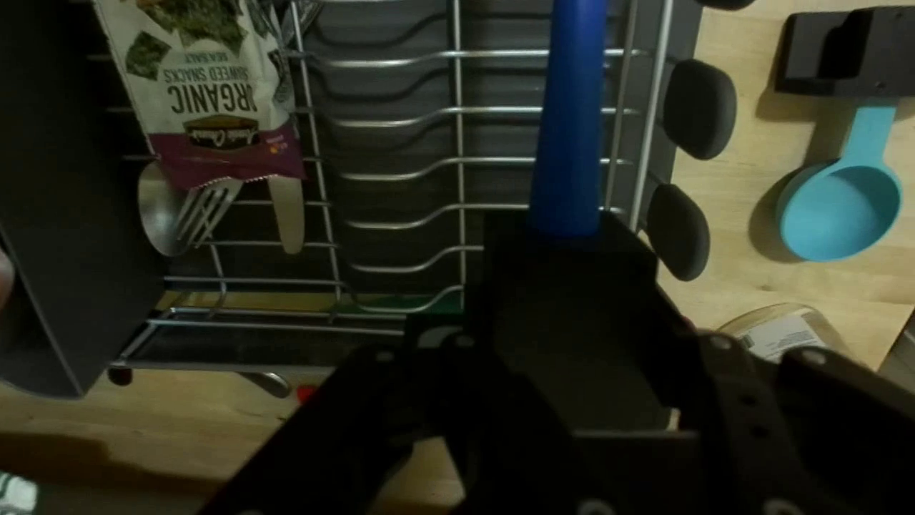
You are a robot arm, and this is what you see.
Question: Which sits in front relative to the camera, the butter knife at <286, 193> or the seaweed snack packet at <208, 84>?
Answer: the seaweed snack packet

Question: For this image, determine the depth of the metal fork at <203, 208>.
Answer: 33.3 cm

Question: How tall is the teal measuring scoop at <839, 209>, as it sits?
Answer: 2.4 cm

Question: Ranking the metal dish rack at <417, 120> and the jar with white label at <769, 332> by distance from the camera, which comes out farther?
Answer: the jar with white label

